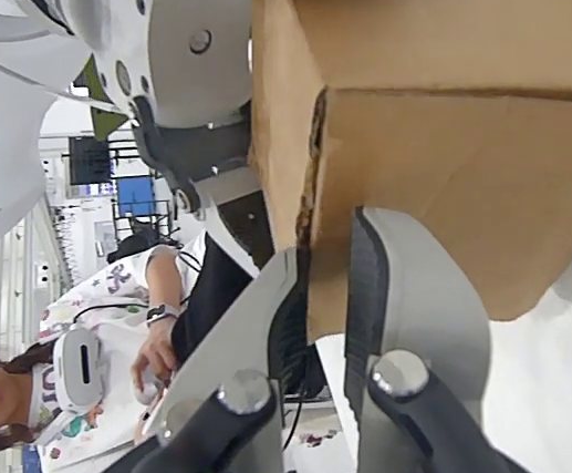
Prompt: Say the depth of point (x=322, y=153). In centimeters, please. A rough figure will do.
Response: Around 11 cm

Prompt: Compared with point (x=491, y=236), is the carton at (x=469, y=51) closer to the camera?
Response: Yes

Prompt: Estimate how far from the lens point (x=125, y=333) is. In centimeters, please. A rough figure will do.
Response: Around 103 cm

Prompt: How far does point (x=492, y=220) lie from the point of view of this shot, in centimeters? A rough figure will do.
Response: Around 13 cm

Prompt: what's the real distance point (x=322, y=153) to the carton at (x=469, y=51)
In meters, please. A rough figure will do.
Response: Around 0.04 m

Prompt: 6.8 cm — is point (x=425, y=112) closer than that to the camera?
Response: No

